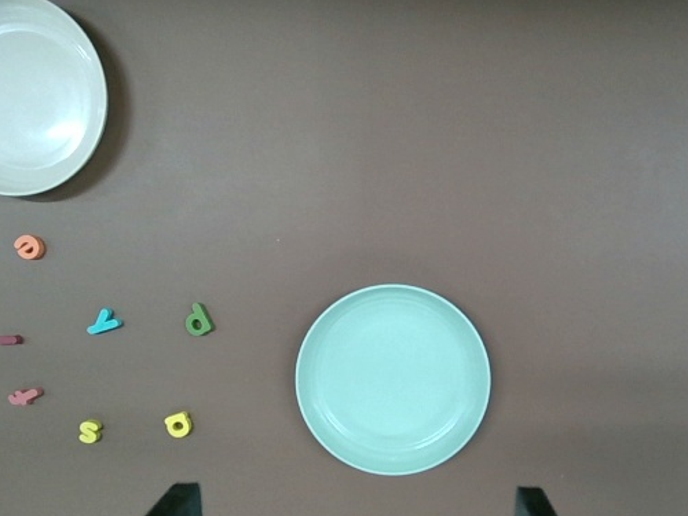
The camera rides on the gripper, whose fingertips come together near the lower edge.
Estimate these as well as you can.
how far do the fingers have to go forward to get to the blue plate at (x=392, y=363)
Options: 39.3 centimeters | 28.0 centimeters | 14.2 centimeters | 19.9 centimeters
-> 39.3 centimeters
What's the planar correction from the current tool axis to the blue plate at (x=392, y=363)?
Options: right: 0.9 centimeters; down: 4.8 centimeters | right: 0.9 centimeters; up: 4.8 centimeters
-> right: 0.9 centimeters; down: 4.8 centimeters
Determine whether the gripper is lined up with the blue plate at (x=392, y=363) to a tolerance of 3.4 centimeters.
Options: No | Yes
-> No
